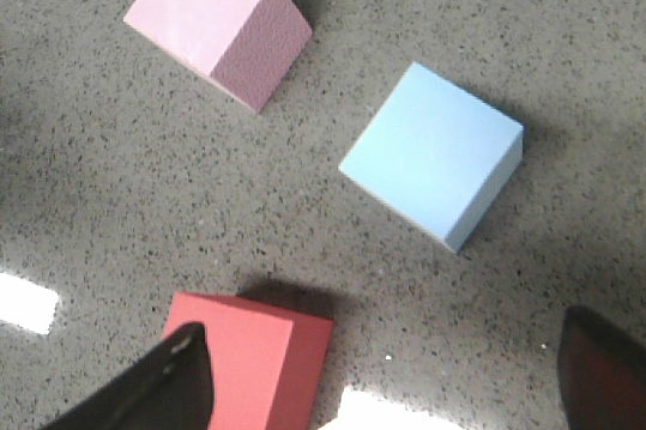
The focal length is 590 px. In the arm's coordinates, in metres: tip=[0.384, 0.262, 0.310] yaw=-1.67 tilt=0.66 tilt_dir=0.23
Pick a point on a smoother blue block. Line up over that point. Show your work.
Smoother blue block: at (438, 152)
Where the gripper would land: (487, 354)
Offset right in the image ~ -0.010 m
Offset up in the image ~ 0.085 m
Image right, in the arm's axes = (cos(yaw), sin(yaw)) = (cos(-1.67), sin(-1.67)) = (-0.099, -0.995)
Image up, in the arm's axes = (-sin(yaw), cos(yaw)) = (0.995, -0.099)
Move = offset right * image right + offset up * image up = -0.010 * (-0.099, -0.995) + 0.085 * (0.995, -0.099) = (0.086, 0.002) m
New position = tip + move = (0.384, 0.262) + (0.086, 0.002) = (0.470, 0.264) m
Length of the move = sqrt(0.086**2 + 0.002**2) = 0.086 m
Already lined up (within 0.02 m)? 0.086 >= 0.02, so no
